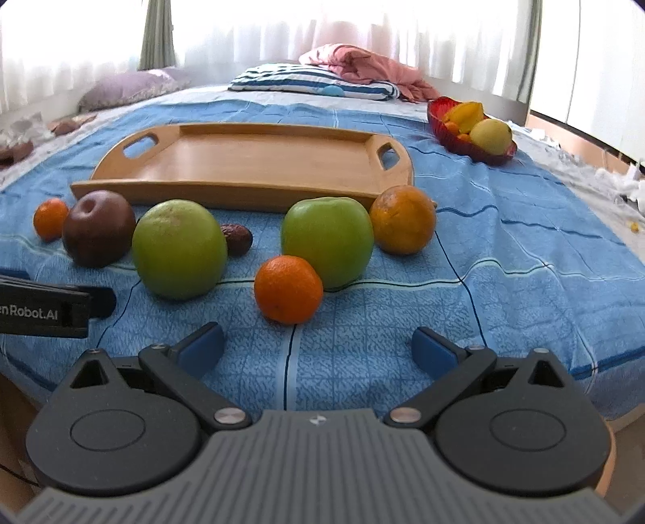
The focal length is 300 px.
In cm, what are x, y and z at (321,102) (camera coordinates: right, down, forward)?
(0.4, -49.5, 88.4)

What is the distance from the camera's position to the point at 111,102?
38.63 inches

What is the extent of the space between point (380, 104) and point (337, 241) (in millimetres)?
1031

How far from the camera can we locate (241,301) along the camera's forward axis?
6.65 inches

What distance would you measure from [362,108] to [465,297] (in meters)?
0.860

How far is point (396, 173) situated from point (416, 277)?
146 mm

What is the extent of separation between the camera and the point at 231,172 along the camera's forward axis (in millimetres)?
319

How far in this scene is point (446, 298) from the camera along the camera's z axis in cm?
17.8

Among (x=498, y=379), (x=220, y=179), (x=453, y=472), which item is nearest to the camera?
(x=453, y=472)

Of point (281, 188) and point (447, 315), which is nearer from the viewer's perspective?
point (447, 315)

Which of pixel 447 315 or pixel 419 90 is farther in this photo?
pixel 419 90

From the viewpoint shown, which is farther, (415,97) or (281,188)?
(415,97)

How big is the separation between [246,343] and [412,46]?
71.67 inches

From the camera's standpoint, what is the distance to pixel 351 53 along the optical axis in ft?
3.305

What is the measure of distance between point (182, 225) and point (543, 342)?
0.225m

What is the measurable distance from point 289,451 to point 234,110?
70.4 cm

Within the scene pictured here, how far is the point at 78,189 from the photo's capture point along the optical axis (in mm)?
244

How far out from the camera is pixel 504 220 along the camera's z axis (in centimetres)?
29.8

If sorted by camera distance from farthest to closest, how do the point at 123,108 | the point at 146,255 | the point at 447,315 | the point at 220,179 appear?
1. the point at 123,108
2. the point at 220,179
3. the point at 447,315
4. the point at 146,255

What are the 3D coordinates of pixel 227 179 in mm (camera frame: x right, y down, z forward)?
(-98, -82, 303)

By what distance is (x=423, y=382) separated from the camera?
5.11 inches

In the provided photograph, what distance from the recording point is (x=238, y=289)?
17.9 centimetres

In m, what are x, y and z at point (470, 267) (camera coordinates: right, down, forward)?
(0.108, 0.008, 0.197)
